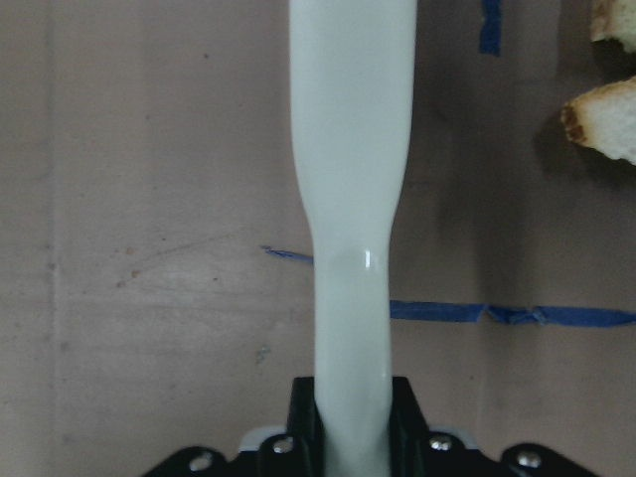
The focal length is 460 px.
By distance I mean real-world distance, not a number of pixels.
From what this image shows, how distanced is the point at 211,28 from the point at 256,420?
22.5 centimetres

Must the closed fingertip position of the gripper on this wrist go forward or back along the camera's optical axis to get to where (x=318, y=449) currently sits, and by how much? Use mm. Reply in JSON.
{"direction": "back", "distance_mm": 28}

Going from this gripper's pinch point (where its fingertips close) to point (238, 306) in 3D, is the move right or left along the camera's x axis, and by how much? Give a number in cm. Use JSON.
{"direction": "left", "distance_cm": 6.0}

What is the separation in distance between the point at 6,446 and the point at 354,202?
30.3cm

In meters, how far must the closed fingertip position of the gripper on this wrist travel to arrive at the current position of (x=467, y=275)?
0.12

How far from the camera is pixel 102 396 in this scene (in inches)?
11.21

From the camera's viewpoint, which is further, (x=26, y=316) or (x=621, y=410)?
(x=26, y=316)

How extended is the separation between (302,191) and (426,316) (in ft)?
0.43

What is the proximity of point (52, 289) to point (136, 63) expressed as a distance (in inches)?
5.79

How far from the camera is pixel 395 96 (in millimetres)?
141

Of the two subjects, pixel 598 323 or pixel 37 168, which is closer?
pixel 598 323

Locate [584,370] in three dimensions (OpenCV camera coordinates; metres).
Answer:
(0.138, 0.068, 0.240)

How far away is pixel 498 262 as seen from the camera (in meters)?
0.24

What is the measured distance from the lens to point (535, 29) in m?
0.23

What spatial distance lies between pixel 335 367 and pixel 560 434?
0.17 meters

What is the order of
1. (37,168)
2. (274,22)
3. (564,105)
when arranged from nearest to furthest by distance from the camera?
(564,105) < (274,22) < (37,168)

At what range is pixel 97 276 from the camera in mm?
280

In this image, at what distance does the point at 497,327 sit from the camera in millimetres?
245

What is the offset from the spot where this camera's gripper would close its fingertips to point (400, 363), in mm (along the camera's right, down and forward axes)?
(32, 10, 94)

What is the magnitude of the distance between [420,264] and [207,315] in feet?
0.41

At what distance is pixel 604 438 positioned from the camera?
0.789ft

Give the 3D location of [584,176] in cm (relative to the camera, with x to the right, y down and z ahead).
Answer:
(13.4, -3.3, 23.3)

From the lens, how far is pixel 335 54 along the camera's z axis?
0.450 ft

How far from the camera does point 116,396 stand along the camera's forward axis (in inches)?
11.15

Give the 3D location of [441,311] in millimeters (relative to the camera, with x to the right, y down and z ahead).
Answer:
(65, 38, 249)

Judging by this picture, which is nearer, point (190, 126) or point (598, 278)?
point (598, 278)

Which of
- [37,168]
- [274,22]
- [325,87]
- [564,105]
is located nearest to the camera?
[325,87]
